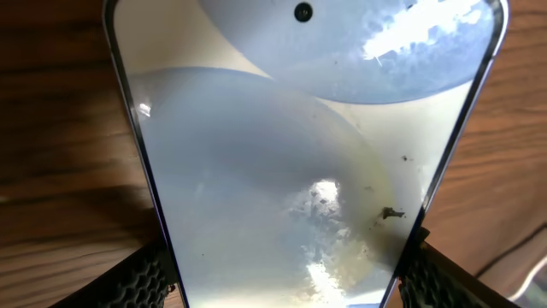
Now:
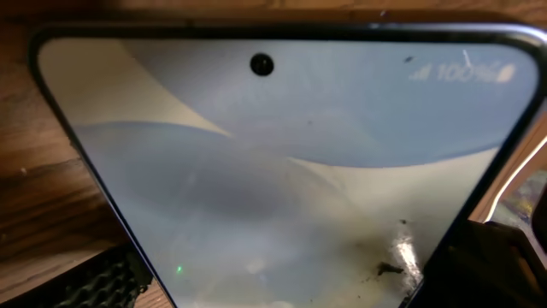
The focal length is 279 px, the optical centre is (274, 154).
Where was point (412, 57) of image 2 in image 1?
moved
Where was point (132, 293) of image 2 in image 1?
on the gripper
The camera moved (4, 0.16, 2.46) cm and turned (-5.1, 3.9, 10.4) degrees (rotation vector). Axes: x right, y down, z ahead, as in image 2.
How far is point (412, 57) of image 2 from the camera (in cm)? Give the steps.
Same point in image 1: it moved, so can't triangulate
Depth by eye: about 4.8 cm
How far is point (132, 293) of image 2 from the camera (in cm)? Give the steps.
Same point in image 1: it moves with the camera, so can't triangulate
Depth by eye: about 8.6 cm
